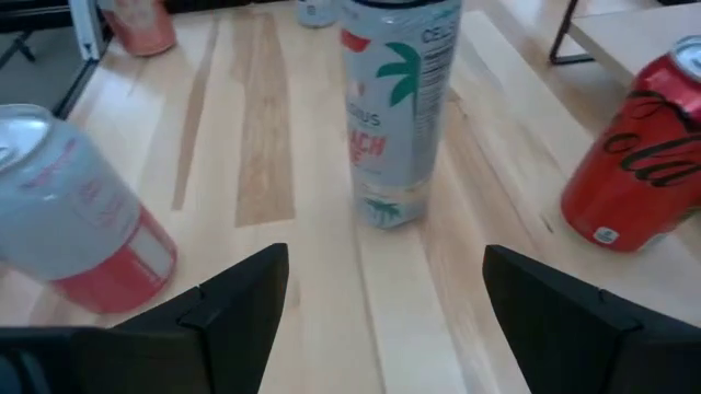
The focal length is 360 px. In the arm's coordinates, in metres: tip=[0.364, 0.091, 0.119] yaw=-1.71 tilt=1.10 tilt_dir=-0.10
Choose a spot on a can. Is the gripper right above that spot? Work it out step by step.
Can: at (631, 195)
Going straight down, the gripper lands at: (393, 376)
Error right in the image ≈ 0.141 m
Error up in the image ≈ 0.075 m
Image right, in the arm's axes = (cos(yaw), sin(yaw)) = (cos(-1.71), sin(-1.71)) = (-0.139, -0.990)
Image up, in the arm's axes = (-sin(yaw), cos(yaw)) = (0.990, -0.139)
Move = error right × image right + error up × image up = 0.141 × (-0.139, -0.990) + 0.075 × (0.990, -0.139) = (0.055, -0.150) m
New position = tip + move = (0.364, 0.091) + (0.055, -0.150) = (0.419, -0.059) m
Length of the move = √(0.055² + (-0.150)²) = 0.160 m
Lined up (within 0.02 m)? 0.160 ≥ 0.02, so no
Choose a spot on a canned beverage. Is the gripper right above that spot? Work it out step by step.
Canned beverage: at (83, 239)
Going straight down, the gripper lands at: (393, 376)
Error right in the image ≈ -0.148 m
Error up in the image ≈ 0.043 m
Image right, in the arm's axes = (cos(yaw), sin(yaw)) = (cos(-1.71), sin(-1.71)) = (-0.139, -0.990)
Image up, in the arm's axes = (-sin(yaw), cos(yaw)) = (0.990, -0.139)
Move = error right × image right + error up × image up = -0.148 × (-0.139, -0.990) + 0.043 × (0.990, -0.139) = (0.063, 0.141) m
New position = tip + move = (0.364, 0.091) + (0.063, 0.141) = (0.427, 0.232) m
Length of the move = √(0.063² + 0.141²) = 0.154 m
Lined up (within 0.02 m)? 0.154 ≥ 0.02, so no
